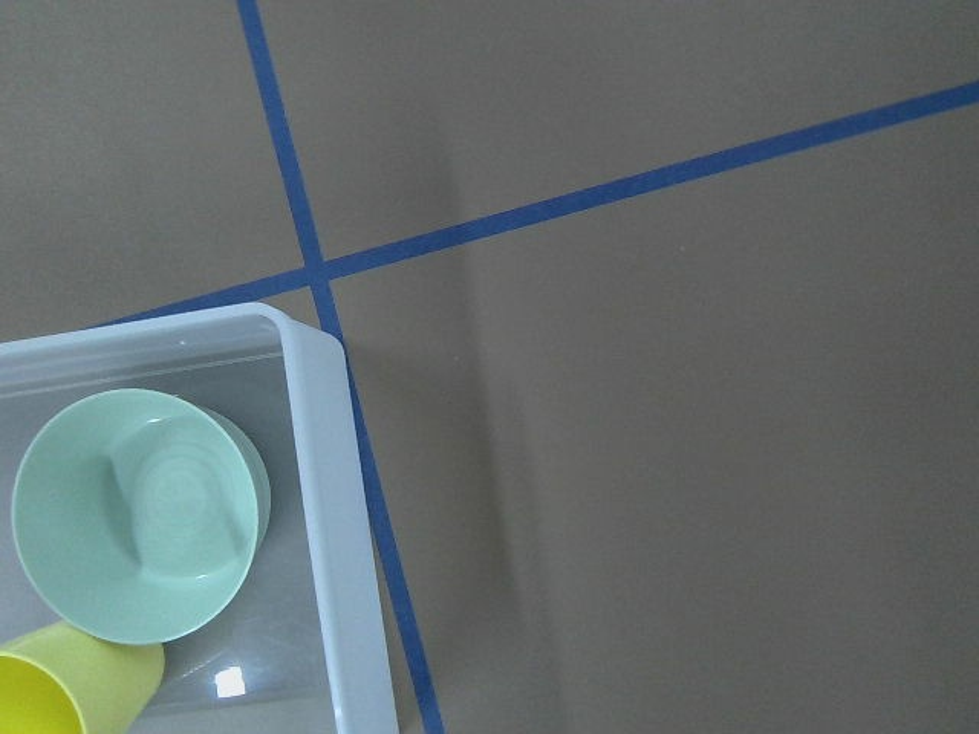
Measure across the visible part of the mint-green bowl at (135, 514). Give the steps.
Real size: about 11.5 cm
Edge pixels: (85, 631), (185, 401)
Size in the image = sqrt((185 - 85)^2 + (631 - 401)^2) = 251 px
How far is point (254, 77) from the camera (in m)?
0.365
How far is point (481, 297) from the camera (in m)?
0.361
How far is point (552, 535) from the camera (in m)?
0.362
